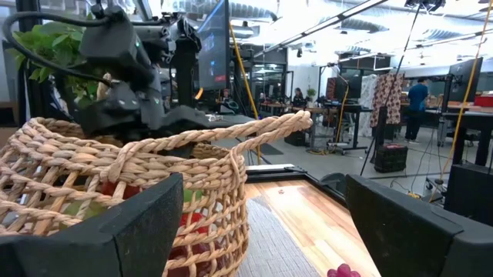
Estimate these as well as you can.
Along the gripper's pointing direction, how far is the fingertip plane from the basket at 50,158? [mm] 89 millimeters from the fingertips.
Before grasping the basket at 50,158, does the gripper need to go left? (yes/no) Yes.
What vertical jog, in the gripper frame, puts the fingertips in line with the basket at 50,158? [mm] You'd move 30 millimeters down.
